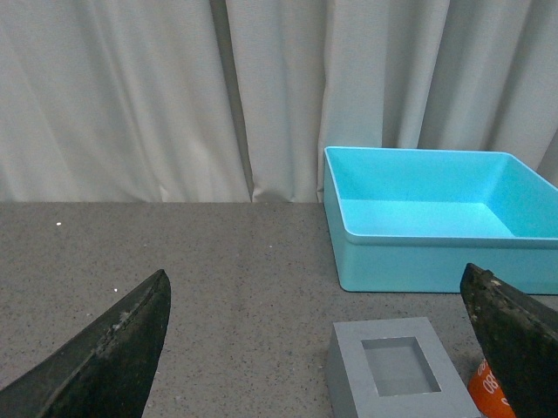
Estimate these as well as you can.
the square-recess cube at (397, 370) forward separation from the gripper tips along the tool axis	10.7 centimeters
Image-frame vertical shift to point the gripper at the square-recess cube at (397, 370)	Down
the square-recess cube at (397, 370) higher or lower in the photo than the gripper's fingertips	Lower
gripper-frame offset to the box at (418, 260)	Right 15.4 centimeters, down 18.3 centimeters, forward 24.4 centimeters
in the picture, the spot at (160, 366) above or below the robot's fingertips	Below
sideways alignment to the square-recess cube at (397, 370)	Right 9.0 centimeters
